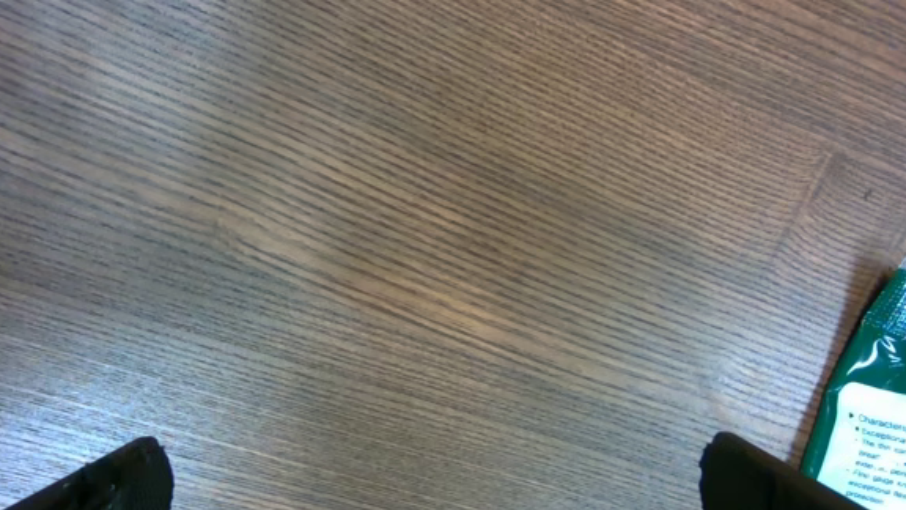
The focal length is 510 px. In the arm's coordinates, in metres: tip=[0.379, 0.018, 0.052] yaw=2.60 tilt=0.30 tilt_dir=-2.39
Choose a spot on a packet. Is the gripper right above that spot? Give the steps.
Packet: pixel (870, 457)
Where the gripper would land: (417, 358)
Error right in the picture ≈ 0.163 m
Error up in the picture ≈ -0.040 m
Picture right, in the arm's axes = (cos(yaw), sin(yaw)) = (cos(2.60), sin(2.60)) = (-0.857, 0.516)
Picture up, in the arm's axes = (-sin(yaw), cos(yaw)) = (-0.516, -0.857)
Move = error right × picture right + error up × picture up = 0.163 × (-0.857, 0.516) + (-0.040) × (-0.516, -0.857) = (-0.119, 0.118) m
Target = tip + move = (0.379, 0.018) + (-0.119, 0.118) = (0.260, 0.136) m
Length of the move = √((-0.119)² + 0.118²) = 0.168 m
Lined up (within 0.02 m)? 0.168 ≥ 0.02, so no
